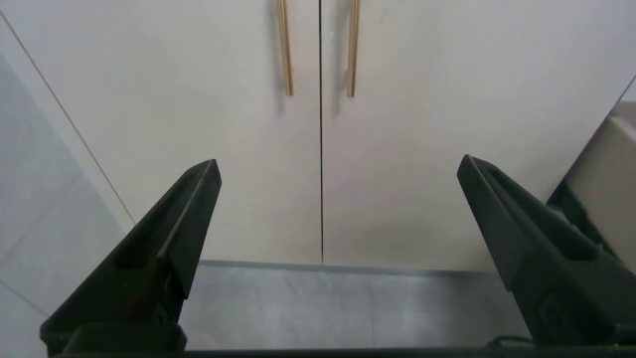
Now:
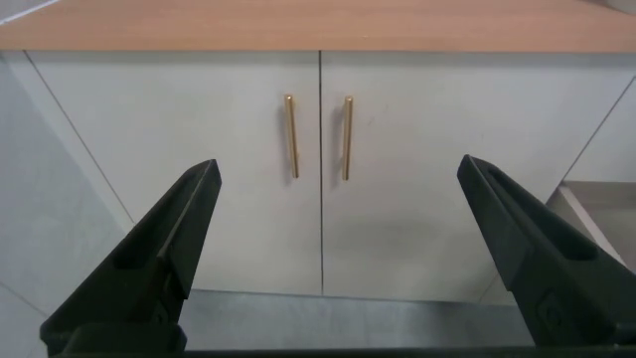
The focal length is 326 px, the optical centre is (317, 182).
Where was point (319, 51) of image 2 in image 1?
out of view
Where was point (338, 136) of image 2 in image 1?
[341, 40]
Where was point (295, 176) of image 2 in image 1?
[290, 94]
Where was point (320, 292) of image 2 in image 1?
[320, 262]
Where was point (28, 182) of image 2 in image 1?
out of view
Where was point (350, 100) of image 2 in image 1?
out of view
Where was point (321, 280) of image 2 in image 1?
[321, 245]
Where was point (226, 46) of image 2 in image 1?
out of view
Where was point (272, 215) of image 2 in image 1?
[264, 156]
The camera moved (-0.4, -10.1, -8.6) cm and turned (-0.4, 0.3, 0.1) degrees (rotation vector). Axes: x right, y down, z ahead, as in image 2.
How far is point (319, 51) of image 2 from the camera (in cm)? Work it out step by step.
In image 1: out of view, so can't triangulate
Depth by eye ≈ 37.3 cm
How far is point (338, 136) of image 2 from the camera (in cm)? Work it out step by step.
In image 1: (341, 40)
Lens distortion: small
Corrected for the turn = (341, 40) rotated by (0.4, -0.3, -0.1) degrees = (339, 37)
Disparity in y = 37 - 136 = -99 px
Pixels from centre = 37 - 182 = -145 px
Depth = (focal length · move down - pixels from centre · move ahead) / disparity = (326 · (-10.1) - (-145) · (-8.6)) / (-99) = (-3292.6 - 1247) / (-99) = -4539.6 / (-99) = 45.9 cm
